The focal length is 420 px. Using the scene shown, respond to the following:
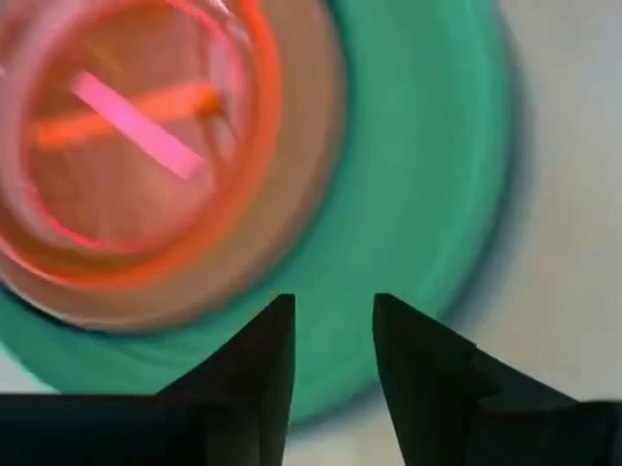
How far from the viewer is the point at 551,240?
0.600 ft

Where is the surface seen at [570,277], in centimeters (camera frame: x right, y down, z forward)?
(11.0, 1.9, 18.0)

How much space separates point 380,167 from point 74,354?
0.513 feet

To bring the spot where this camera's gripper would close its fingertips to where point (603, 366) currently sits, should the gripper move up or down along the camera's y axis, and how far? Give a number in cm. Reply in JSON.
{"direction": "down", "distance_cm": 3.5}

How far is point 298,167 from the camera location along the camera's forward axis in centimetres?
17.5

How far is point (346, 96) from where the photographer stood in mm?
177

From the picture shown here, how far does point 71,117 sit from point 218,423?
0.207 metres

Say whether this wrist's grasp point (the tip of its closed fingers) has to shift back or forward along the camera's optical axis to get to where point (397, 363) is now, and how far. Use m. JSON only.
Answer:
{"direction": "back", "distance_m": 0.023}

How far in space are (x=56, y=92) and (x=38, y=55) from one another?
0.022 metres

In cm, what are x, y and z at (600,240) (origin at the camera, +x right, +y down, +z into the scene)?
(12.2, 0.3, 18.0)

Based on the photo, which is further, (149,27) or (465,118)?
(149,27)

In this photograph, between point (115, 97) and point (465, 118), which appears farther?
point (115, 97)

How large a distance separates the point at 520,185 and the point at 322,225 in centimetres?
9.0

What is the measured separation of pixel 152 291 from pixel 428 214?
0.118 m

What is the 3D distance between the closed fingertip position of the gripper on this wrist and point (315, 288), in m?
0.060

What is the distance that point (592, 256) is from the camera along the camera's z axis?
0.180 metres

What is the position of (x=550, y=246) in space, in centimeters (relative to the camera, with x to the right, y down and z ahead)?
(10.2, 0.6, 18.3)

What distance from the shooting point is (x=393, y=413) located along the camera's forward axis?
9.0cm

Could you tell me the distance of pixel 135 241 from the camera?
18.2 centimetres

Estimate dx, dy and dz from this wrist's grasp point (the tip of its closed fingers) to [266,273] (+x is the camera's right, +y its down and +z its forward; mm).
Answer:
(-24, -3, 64)

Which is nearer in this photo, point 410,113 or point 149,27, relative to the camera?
point 410,113

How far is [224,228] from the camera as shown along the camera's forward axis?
6.92 inches

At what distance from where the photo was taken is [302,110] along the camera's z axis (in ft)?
0.582

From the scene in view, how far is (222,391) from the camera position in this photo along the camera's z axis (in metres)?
0.057
